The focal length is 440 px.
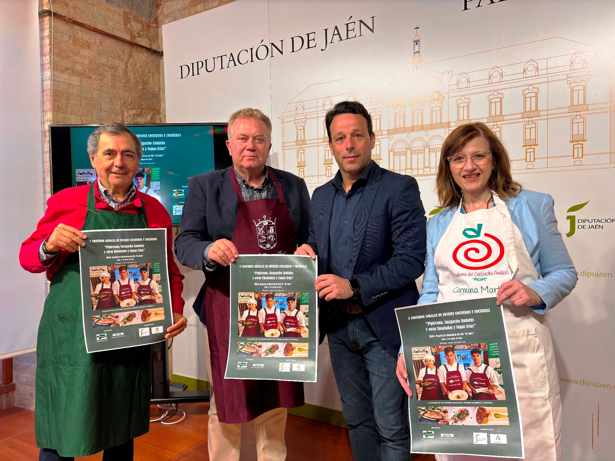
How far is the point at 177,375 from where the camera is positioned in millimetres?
4234

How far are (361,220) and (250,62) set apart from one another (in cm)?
249

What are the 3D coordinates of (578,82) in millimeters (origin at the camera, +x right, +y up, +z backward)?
(1497, 815, -2408)

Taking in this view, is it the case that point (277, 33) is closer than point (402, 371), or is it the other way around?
point (402, 371)

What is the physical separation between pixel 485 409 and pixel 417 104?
2117mm

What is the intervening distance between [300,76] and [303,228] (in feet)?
5.61

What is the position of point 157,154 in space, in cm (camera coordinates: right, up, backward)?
(-120, 61, -349)

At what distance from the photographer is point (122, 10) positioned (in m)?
4.12

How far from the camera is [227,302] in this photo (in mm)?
2062

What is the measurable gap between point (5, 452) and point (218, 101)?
3084mm

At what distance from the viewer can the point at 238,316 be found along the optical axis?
1755mm

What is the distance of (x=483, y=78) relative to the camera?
2678mm

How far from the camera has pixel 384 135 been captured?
3.08 metres

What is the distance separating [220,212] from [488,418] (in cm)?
140

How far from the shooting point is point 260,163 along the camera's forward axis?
2.08 m

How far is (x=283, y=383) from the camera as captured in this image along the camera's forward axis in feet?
6.97

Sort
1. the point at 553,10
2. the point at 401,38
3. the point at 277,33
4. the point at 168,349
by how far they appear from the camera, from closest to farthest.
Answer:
1. the point at 553,10
2. the point at 401,38
3. the point at 277,33
4. the point at 168,349

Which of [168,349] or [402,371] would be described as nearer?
[402,371]

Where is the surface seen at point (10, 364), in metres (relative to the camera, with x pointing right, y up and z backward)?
(-2.55, -1.15, -3.75)

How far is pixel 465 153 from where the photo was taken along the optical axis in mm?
1572

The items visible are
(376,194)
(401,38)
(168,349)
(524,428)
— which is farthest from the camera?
(168,349)

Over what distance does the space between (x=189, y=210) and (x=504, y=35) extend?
2.10 meters
